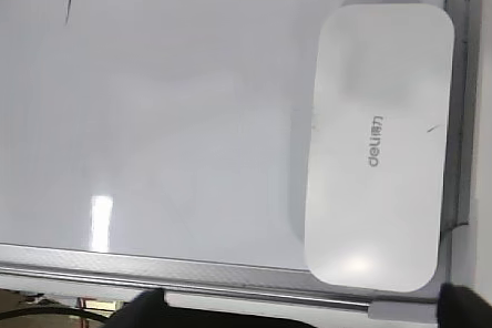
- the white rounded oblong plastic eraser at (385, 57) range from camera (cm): 25.0
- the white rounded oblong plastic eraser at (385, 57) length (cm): 13.1
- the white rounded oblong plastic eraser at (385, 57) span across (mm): 61
